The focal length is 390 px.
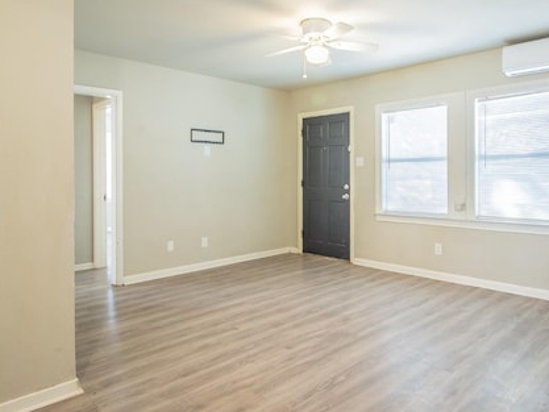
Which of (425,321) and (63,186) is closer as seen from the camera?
(63,186)

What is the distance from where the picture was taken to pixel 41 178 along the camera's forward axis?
2.30m

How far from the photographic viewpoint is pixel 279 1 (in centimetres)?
287

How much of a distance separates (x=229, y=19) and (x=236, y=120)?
233cm

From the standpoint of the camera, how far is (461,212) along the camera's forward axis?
13.4 ft

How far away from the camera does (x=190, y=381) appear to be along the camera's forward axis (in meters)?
2.47

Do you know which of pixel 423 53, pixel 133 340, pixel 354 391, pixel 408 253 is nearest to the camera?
pixel 354 391

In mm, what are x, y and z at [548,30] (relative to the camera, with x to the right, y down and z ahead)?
(2481, -1589, 3148)

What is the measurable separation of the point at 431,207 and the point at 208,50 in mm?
3042

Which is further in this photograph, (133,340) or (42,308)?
(133,340)

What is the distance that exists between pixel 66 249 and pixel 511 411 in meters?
2.57

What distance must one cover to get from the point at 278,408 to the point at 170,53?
365cm

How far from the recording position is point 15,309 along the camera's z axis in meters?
2.25

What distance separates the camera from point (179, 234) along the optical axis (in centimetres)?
510

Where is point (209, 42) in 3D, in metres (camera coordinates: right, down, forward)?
(-0.61, -1.61, 3.87)

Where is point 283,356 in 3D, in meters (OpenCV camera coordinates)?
(0.08, 1.01, 2.70)

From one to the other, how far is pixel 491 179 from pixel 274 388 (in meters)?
3.06

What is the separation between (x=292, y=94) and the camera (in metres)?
6.08

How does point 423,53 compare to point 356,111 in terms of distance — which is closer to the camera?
point 423,53

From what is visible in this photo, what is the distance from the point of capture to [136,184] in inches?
187

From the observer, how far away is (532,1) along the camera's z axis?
8.67 ft

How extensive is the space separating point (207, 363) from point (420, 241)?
2.93 meters

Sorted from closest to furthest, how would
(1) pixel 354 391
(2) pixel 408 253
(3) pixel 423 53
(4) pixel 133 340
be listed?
(1) pixel 354 391 < (4) pixel 133 340 < (3) pixel 423 53 < (2) pixel 408 253
